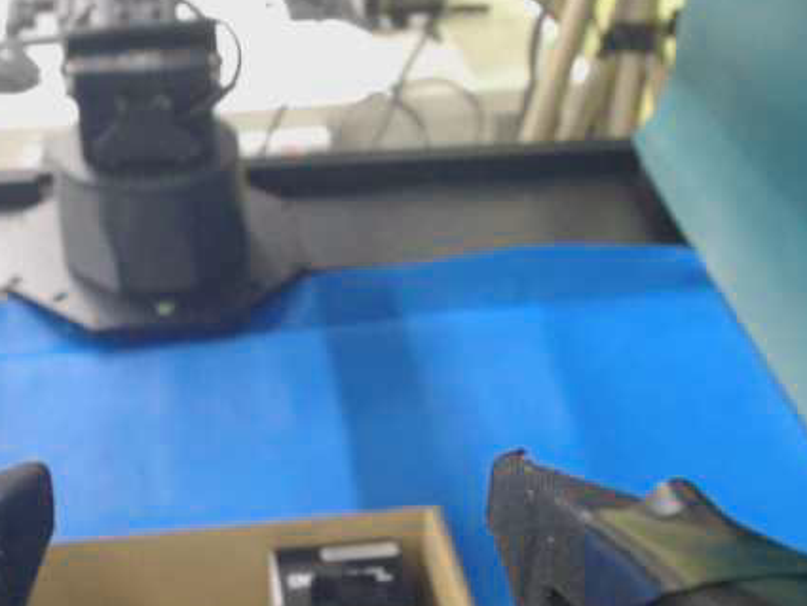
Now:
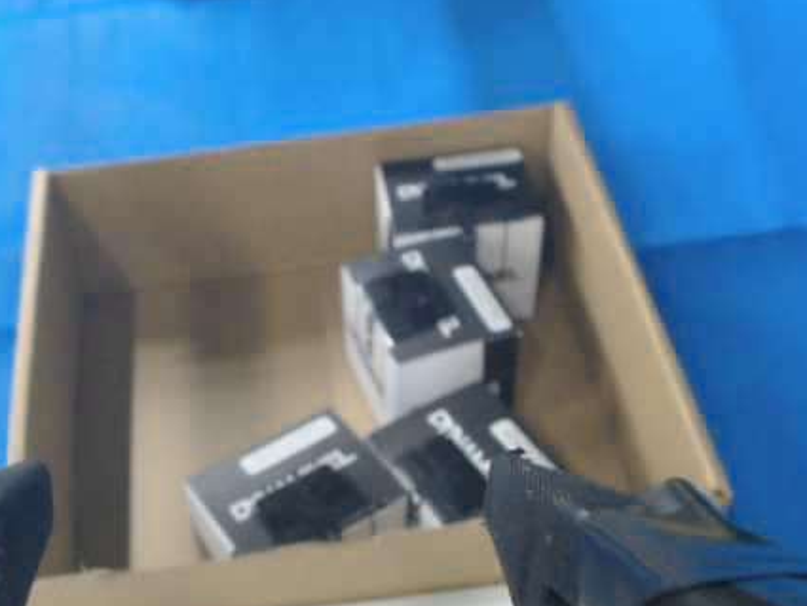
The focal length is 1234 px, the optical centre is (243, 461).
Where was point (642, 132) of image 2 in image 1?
hidden
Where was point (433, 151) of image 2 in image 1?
[321, 542]
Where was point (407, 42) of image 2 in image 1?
[301, 409]
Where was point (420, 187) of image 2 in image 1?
[308, 576]
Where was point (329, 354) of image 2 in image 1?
out of view
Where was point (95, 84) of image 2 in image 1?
[18, 434]
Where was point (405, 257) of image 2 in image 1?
out of view
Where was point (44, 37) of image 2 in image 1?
out of view
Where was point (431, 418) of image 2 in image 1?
out of view
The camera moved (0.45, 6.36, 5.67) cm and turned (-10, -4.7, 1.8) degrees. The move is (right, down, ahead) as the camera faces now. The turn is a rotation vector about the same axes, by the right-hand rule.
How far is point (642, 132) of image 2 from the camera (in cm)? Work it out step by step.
Same point in image 1: hidden, so can't triangulate
Estimated depth ≈ 58.7 cm
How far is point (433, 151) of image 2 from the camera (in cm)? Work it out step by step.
Same point in image 1: (321, 542)
Lens distortion: small
With the camera's turn undone = (321, 542) rotated by (10, 4.7, -1.8) degrees = (423, 322)
Parallax in y = 322 − 151 = 171 px
Pixels from centre = 322 − 461 = -139 px
Depth = (focal length × move down − pixels from centre × move ahead) / parallax = (1234 × 6.36 − (-139) × 5.67) / 171 = (7848.24 − (-788.13)) / 171 = 8636.37 / 171 = 50.5 cm
